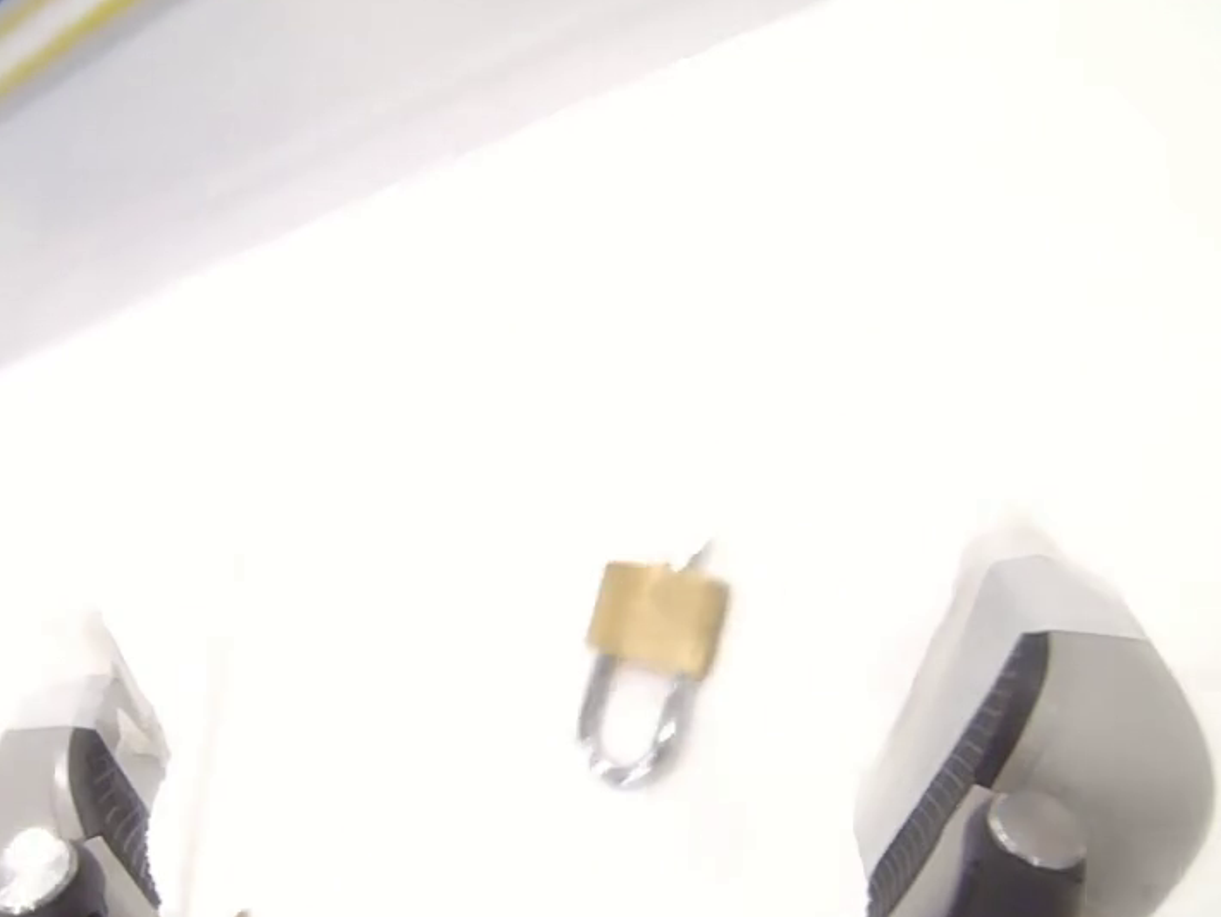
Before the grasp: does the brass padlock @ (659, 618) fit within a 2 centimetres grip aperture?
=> No
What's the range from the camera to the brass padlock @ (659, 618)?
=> Somewhere near 286 millimetres.
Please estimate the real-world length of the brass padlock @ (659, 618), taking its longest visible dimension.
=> 78 millimetres or so.
